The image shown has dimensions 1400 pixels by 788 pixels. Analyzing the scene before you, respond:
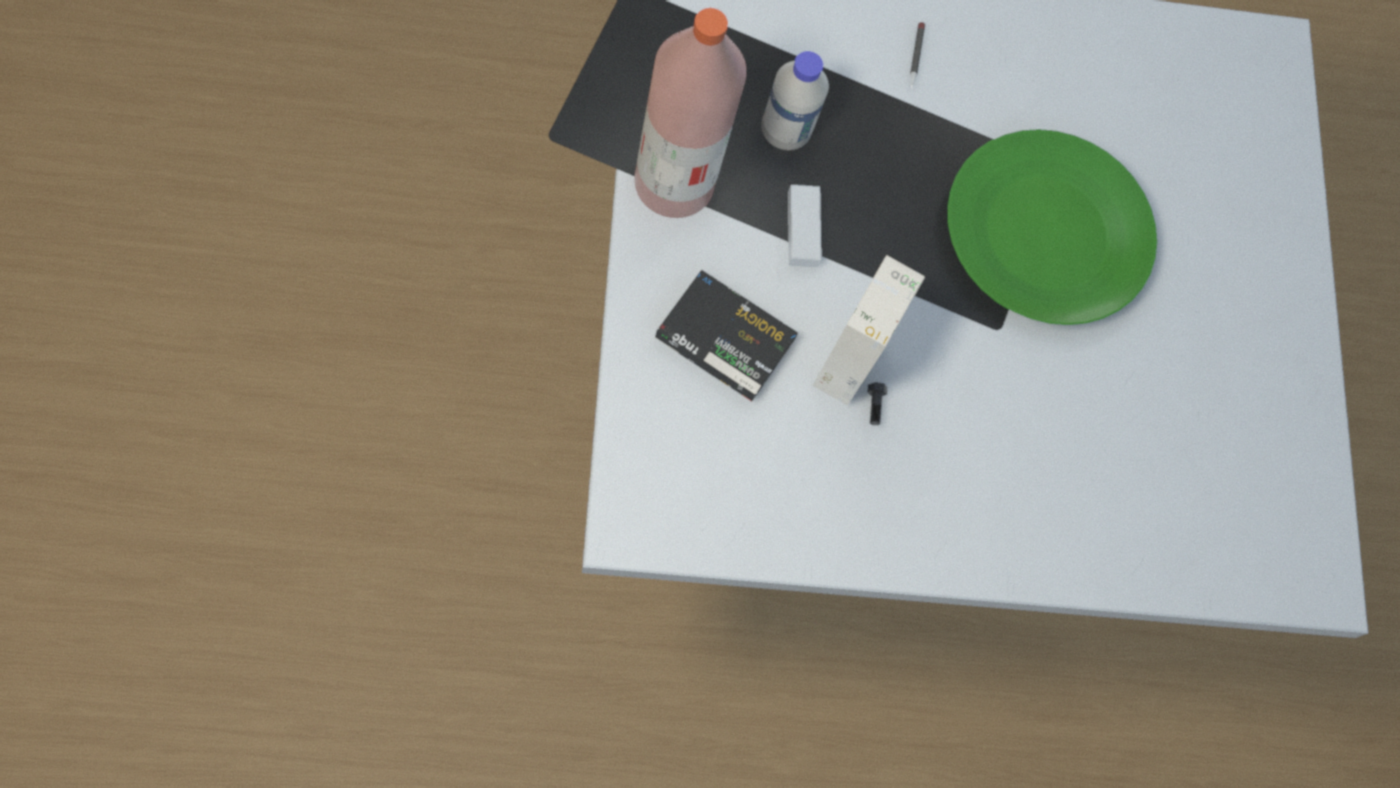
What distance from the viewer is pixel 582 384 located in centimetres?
252.7

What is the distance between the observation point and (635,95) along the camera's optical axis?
1696 millimetres

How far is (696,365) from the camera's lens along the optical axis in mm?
1596

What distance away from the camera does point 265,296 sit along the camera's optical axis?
2510mm

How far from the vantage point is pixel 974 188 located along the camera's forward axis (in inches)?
66.72

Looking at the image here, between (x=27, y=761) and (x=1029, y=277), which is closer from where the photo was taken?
(x=1029, y=277)

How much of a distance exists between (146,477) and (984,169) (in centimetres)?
142.2

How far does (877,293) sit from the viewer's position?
1460 mm

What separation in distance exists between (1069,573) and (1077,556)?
0.069 ft

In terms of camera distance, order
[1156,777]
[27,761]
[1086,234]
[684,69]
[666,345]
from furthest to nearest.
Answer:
[1156,777], [27,761], [1086,234], [666,345], [684,69]

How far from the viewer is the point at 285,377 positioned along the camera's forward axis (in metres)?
2.468

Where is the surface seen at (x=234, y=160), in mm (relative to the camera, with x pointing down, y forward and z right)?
(-397, 2585, -792)

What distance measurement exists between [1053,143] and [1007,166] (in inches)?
2.41

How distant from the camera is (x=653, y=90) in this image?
1.465m

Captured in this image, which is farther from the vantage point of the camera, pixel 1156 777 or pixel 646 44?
pixel 1156 777

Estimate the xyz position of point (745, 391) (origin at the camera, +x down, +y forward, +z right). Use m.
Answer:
(-0.003, 1.576, 0.047)

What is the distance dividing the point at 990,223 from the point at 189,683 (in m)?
1.393
